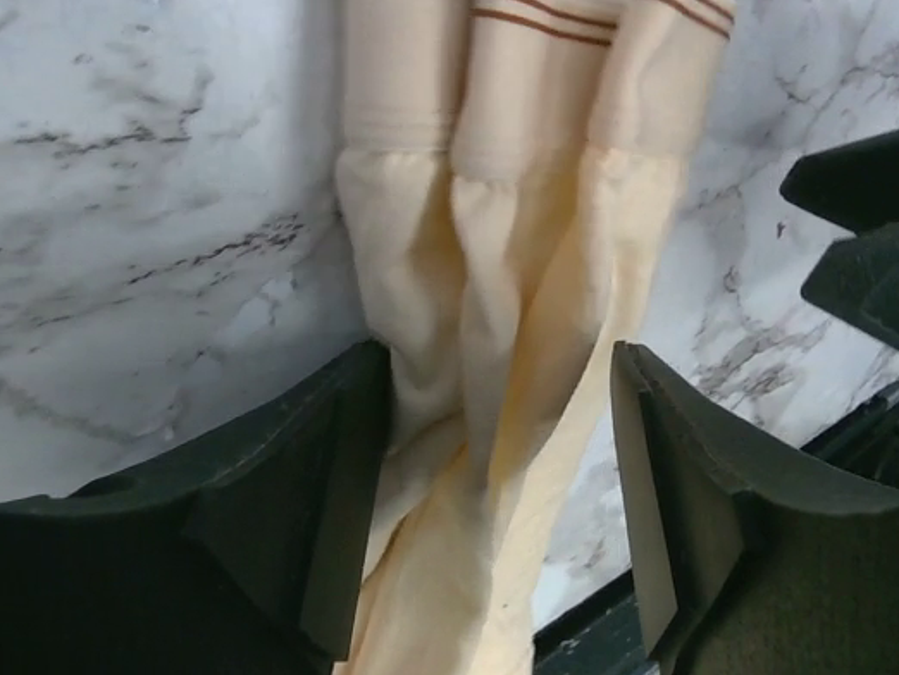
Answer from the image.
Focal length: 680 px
Q: Along the approach axis, how far is the cloth at (507, 248) ahead of the jaws?
A: 0.6cm
